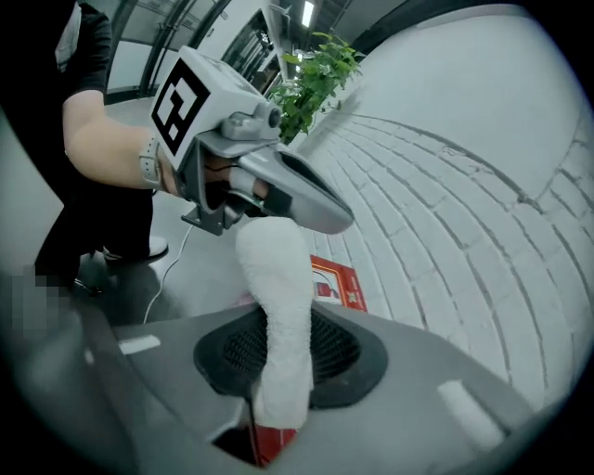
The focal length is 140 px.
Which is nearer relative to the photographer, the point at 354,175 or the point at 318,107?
the point at 354,175

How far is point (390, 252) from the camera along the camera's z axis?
0.308 meters

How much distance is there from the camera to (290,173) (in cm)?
10.1

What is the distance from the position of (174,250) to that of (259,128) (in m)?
0.776

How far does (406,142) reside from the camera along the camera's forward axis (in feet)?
1.186

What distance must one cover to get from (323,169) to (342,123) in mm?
453

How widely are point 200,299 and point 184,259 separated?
21.8 centimetres

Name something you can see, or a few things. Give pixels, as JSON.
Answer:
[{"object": "white cloth", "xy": [277, 298]}, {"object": "plant", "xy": [319, 80]}]

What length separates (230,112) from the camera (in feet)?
0.247

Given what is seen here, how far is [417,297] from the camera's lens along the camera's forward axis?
215 millimetres

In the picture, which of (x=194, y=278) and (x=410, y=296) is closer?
(x=410, y=296)

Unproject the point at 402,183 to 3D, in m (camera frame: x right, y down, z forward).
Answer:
(0.314, -0.142, 0.341)

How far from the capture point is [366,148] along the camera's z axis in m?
0.539

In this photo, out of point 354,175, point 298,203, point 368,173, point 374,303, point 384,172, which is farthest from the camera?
point 354,175

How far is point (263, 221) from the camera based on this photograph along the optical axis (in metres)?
0.099

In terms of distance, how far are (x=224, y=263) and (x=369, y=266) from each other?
702mm

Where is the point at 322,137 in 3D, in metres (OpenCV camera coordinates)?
(0.242, -0.830, 1.095)

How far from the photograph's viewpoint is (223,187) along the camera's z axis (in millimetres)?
107
